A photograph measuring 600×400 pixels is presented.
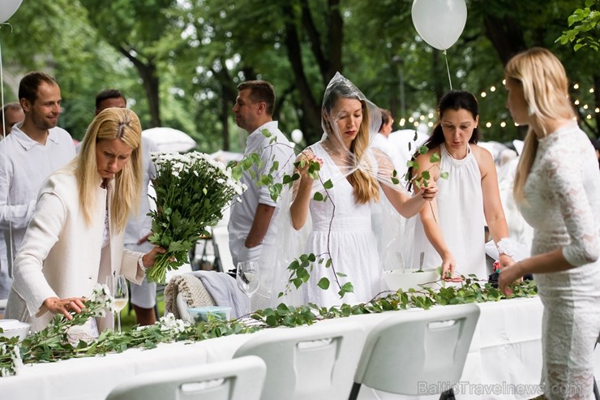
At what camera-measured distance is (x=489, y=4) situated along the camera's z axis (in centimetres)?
1275

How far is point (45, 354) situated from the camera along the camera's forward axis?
2.77m

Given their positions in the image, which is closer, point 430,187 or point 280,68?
point 430,187

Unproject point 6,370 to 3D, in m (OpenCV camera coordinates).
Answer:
(-0.90, 0.53, 2.58)

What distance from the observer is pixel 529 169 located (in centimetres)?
270

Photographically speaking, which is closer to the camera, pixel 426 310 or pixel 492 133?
pixel 426 310

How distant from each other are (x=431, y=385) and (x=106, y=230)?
1556mm

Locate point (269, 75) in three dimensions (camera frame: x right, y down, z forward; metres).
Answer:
(-0.81, -3.30, 22.23)

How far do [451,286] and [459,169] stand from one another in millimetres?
791

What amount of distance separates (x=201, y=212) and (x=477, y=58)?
17056mm

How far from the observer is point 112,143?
3.40 metres

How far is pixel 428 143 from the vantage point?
4.53 m

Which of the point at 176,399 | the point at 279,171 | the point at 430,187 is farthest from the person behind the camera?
the point at 279,171

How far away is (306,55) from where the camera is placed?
22.9 m

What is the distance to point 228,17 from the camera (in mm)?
15406

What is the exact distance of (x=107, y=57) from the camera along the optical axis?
92.6ft

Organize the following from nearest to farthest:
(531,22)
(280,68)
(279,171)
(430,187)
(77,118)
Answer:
(430,187)
(279,171)
(531,22)
(280,68)
(77,118)

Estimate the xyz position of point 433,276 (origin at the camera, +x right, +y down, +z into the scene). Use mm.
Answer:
(604, 345, 3789)

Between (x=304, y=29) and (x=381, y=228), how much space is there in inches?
599

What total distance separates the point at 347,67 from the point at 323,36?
5.80 meters

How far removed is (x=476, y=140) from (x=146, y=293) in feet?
8.94

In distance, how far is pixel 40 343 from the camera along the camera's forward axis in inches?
111
